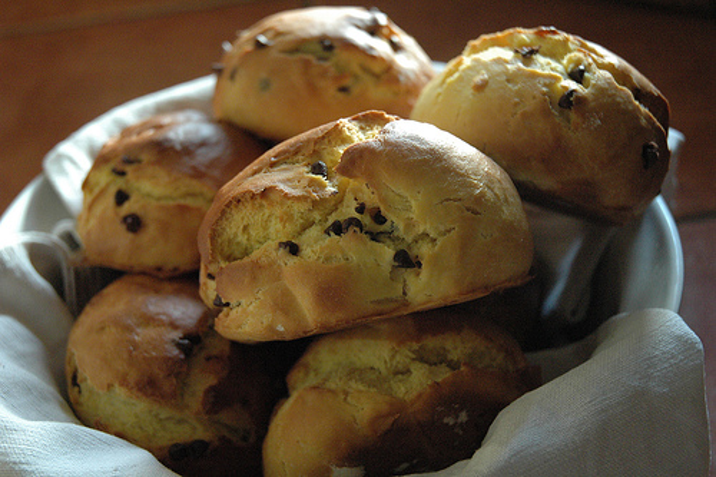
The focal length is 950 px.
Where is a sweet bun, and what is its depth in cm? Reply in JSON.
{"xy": [360, 229], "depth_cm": 29.0}
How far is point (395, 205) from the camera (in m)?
0.292
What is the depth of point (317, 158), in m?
0.312
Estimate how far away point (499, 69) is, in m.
0.334
